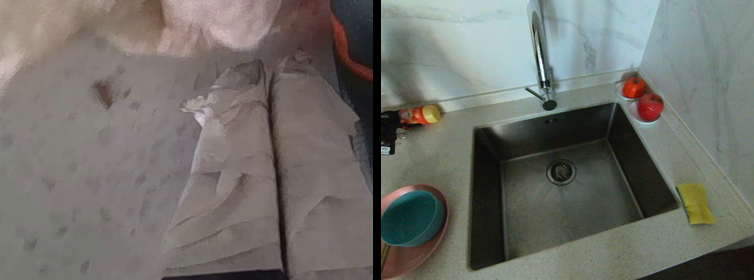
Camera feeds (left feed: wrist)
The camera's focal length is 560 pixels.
Question: Determine whether the spot at pixel (90, 273) is positioned at a distance of less than 0.05 meters from the camera. Return a boolean.
Answer: false

Question: Tell me the distance from the camera to the spot at pixel (11, 168).
Answer: I'd estimate 0.103 meters.

Question: Please tell me the depth of the spot at pixel (185, 138) as seen from the camera.
Answer: Approximately 0.125 meters.

Question: Give me the range from the camera to the spot at pixel (133, 140).
Answer: Looks like 0.117 meters.

Question: Tell me the distance from the camera to the spot at pixel (57, 184).
Answer: 0.111 meters from the camera.

Question: Report the depth value at the spot at pixel (185, 159).
Answer: Around 0.129 meters.

Question: how far the spot at pixel (11, 168) from the spot at pixel (57, 184)
Answer: 0.011 meters

